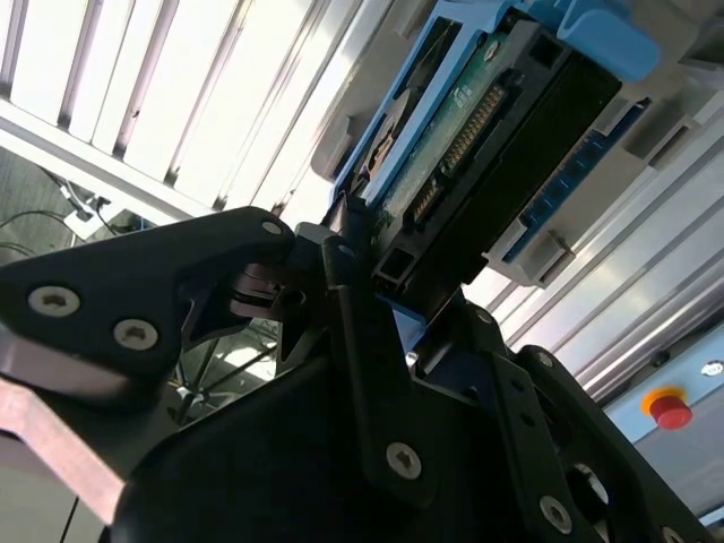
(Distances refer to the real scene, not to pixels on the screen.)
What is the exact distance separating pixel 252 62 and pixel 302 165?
0.076 m

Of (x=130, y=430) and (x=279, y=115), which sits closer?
(x=130, y=430)

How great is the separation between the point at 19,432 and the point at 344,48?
0.282 meters

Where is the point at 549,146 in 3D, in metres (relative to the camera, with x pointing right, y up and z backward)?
(0.043, 0.028, -0.101)

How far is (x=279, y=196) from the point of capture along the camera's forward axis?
344mm

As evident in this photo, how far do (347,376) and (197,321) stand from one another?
40 mm

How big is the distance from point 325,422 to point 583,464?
6.5 cm

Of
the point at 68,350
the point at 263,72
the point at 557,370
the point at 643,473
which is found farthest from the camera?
the point at 263,72

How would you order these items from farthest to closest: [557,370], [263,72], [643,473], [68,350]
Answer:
1. [263,72]
2. [557,370]
3. [643,473]
4. [68,350]

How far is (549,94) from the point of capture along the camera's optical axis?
0.096m

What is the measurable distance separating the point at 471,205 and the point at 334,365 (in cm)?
5.3

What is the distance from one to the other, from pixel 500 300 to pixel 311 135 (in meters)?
0.210

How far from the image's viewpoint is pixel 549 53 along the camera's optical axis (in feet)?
0.310

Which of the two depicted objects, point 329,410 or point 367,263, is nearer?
point 329,410

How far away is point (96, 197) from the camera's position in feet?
4.035

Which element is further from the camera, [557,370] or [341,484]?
[557,370]

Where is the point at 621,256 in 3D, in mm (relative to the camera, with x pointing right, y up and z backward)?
(212, 11, -362)

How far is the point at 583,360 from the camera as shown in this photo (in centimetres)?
42.1

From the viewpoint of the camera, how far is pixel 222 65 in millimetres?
296

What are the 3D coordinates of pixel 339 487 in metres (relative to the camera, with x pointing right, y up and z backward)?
(-0.003, -0.031, -0.064)

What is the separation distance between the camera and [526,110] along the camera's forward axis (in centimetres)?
9.8

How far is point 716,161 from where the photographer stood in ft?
1.046

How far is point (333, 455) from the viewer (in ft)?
0.224
